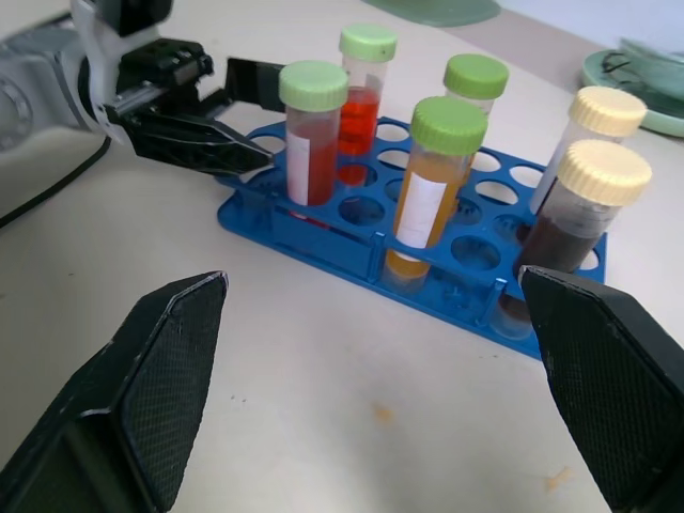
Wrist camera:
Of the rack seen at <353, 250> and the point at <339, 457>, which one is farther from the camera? rack seen at <353, 250>
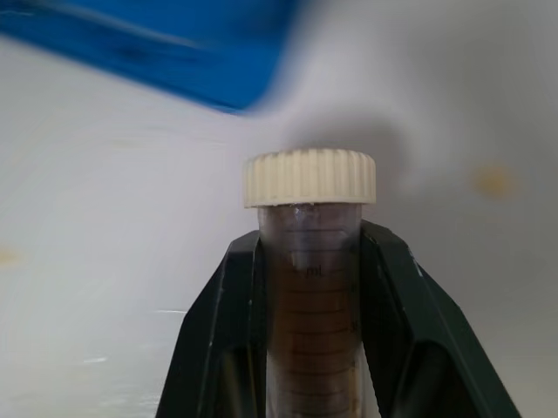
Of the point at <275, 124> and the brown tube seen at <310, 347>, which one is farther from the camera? point at <275, 124>
